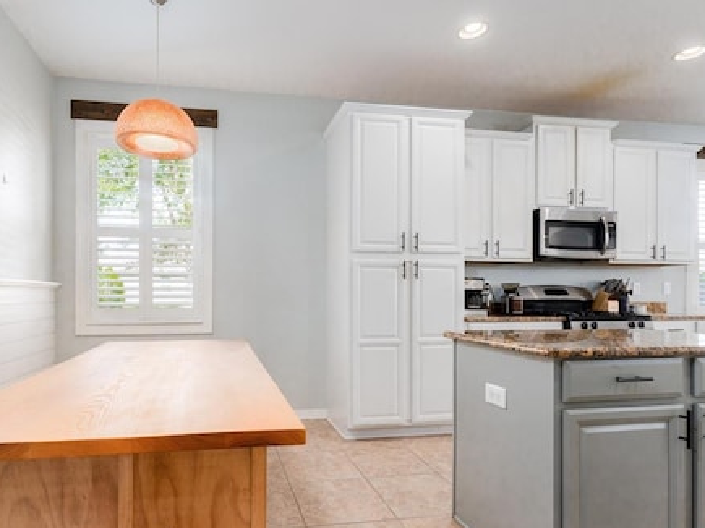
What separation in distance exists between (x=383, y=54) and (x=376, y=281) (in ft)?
5.34

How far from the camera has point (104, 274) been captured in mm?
3739

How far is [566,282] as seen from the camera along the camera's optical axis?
4866mm

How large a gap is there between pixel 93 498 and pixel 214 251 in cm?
305

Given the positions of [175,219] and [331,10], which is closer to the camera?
[331,10]

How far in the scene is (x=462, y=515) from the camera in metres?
2.27

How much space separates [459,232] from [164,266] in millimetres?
2407

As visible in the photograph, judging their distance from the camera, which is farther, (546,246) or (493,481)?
(546,246)

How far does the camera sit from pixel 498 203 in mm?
4326

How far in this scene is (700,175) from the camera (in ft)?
17.8

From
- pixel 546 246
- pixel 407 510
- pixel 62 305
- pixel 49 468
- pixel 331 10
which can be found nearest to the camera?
pixel 49 468

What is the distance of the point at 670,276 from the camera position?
5.19 meters

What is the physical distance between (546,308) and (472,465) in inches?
105

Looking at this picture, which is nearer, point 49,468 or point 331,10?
point 49,468

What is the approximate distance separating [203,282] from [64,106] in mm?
1771

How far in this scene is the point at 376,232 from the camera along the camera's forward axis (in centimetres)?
371

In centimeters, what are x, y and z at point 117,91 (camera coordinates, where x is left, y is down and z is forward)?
(191, -139, 384)

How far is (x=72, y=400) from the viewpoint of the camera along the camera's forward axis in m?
1.24

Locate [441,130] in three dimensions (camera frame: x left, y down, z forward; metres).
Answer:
(-0.67, -1.03, 3.91)

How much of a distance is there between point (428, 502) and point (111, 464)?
6.32 ft

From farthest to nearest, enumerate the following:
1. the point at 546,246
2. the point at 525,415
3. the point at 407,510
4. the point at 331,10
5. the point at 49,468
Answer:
1. the point at 546,246
2. the point at 331,10
3. the point at 407,510
4. the point at 525,415
5. the point at 49,468

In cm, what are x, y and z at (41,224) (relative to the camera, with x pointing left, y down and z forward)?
(232, -29, 341)

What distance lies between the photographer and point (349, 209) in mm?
3692
